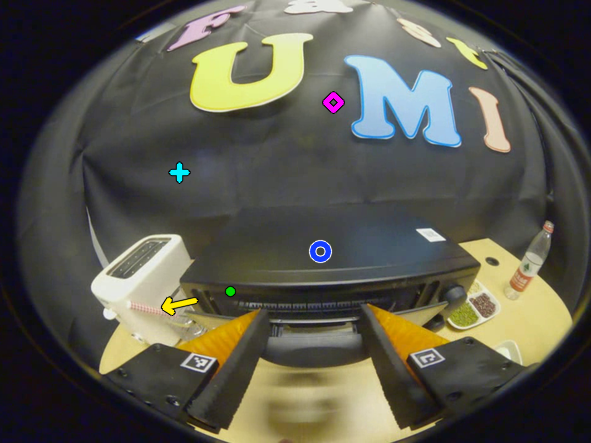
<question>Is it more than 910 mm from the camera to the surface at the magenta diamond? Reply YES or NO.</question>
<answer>NO</answer>
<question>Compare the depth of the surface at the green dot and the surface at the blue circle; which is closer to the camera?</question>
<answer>the surface at the green dot</answer>
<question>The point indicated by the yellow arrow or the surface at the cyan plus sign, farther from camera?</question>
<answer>the surface at the cyan plus sign</answer>
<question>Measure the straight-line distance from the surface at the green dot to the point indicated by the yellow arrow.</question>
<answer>approximately 197 mm</answer>
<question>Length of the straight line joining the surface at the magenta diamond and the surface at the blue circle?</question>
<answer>approximately 401 mm</answer>
